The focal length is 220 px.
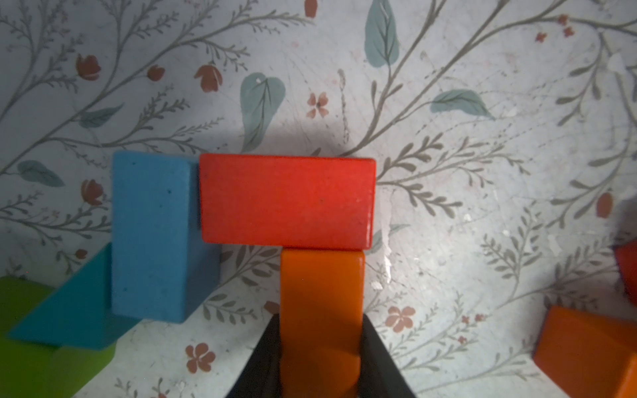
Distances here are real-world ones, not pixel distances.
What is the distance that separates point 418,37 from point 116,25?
129mm

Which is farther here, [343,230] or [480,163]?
[480,163]

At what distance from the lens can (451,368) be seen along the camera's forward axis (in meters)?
0.11

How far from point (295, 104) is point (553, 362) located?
15.6cm

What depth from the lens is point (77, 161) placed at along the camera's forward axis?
0.340ft

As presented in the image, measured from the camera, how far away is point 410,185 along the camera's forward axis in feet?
0.33

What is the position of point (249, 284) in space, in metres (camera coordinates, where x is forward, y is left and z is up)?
(0.108, 0.033, -0.039)

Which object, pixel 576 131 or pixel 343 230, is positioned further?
pixel 576 131

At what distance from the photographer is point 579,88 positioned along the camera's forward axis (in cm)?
9.2

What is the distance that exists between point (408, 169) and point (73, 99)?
154mm

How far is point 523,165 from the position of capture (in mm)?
96

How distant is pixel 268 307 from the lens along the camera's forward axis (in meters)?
0.11

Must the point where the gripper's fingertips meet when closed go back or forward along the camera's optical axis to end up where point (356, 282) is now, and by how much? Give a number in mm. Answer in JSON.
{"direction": "back", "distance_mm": 19}

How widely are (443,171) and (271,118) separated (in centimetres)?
7.8

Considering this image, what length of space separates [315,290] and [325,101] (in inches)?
2.83

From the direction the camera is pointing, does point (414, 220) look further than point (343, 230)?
Yes

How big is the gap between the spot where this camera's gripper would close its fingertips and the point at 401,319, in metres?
0.04

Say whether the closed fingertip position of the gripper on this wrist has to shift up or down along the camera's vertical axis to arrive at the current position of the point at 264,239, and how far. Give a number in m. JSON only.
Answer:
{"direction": "up", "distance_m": 0.038}

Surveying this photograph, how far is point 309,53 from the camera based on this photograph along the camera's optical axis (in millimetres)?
94

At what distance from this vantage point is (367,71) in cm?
9.4

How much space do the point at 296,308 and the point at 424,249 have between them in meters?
0.06

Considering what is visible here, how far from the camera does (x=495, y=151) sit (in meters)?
0.10

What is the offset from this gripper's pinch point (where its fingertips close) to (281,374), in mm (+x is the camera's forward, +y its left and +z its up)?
(-15, 13, -9)

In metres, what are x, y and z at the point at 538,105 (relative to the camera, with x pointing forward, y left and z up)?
(0.093, -0.092, 0.036)

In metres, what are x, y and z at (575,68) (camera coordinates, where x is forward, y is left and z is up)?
(0.091, -0.105, 0.050)
